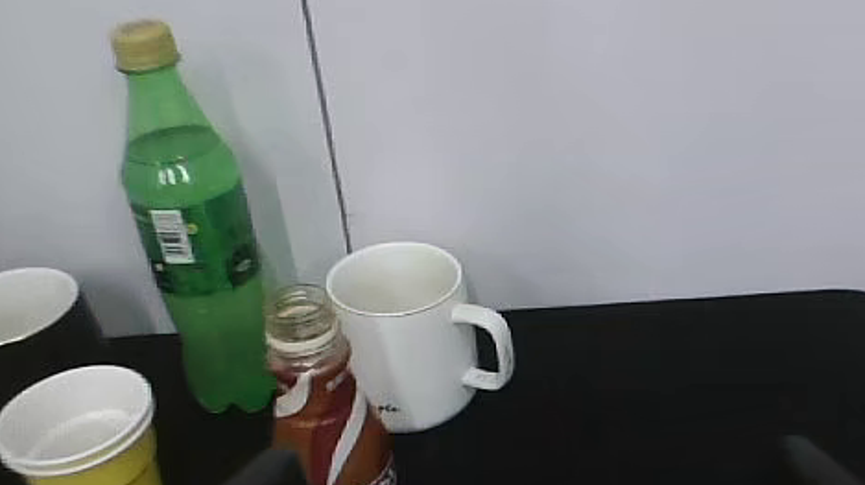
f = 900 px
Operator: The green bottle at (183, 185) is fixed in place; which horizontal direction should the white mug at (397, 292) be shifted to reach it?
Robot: Left
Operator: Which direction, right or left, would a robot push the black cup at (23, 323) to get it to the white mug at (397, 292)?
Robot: Right
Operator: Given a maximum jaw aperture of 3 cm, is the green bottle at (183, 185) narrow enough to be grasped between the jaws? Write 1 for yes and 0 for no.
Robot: 0
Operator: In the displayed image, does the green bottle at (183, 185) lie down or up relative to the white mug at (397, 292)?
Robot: Up
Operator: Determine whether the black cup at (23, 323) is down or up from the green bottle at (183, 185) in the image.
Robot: Down
